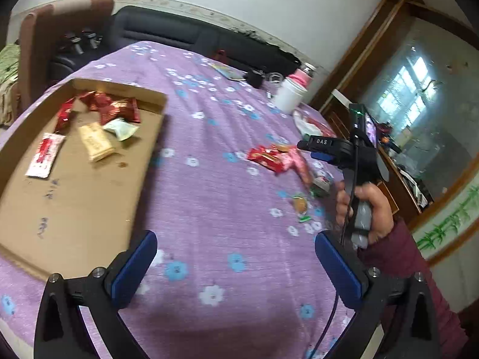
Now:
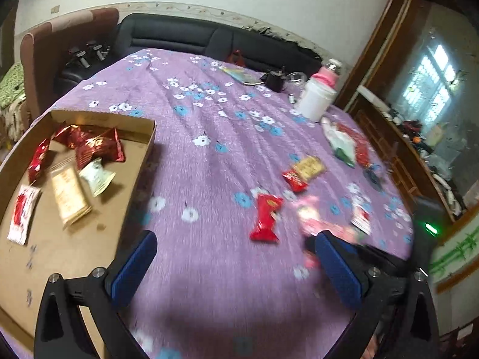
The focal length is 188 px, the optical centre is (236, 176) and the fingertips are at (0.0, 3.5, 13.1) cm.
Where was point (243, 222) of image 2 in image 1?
[231, 171]
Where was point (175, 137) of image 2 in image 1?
[177, 111]
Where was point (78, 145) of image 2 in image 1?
[102, 106]
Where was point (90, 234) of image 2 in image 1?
[114, 169]
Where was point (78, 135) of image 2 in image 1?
[104, 98]
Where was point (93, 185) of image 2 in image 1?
[119, 132]
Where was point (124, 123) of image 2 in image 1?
[140, 94]
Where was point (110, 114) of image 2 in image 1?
[130, 86]
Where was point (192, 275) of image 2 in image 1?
[195, 202]
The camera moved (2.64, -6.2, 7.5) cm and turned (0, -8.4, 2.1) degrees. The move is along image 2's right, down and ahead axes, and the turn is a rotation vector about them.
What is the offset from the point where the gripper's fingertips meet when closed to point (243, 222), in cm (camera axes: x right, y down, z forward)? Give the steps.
Same point in image 1: (231, 171)
Lens distortion: small
Without the rotation = (231, 171) rotated by (0, 8.4, -2.1) degrees = (258, 171)
Shift in y = 171 − 222 = -51 px
Pixels from centre = 171 − 176 = -5 px
Depth = (focal length × move down − pixels from centre × move ahead) / shift = (188 × (-6.2) − (-5) × 7.5) / (-51) = (-1165.6 − (-37.5)) / (-51) = -1128.1 / (-51) = 22.1 cm
Right of the camera = (x − centre x) × depth / focal length = (243 − 236) × 22.1 / 188 = 0.8 cm
Down from the camera = (y − centre y) × depth / focal length = (222 − 176) × 22.1 / 188 = 5.4 cm
Offset = (right, down, depth) − fingertips = (0.8, 5.4, 22.1) − (0.0, 3.5, 13.1) = (0.8, 1.9, 9.0) cm
Between the fingers? no
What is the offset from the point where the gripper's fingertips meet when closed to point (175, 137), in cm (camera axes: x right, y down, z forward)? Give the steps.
Same point in image 1: (177, 111)
Lens distortion: too large to triangulate
Depth ≈ 26.8 cm
Right of the camera ≈ -9.2 cm
Down from the camera ≈ -5.9 cm
Offset = (right, down, depth) − fingertips = (-9.2, -5.9, 26.8) − (0.0, 3.5, 13.1) = (-9.2, -9.4, 13.7) cm
Between the fingers? no
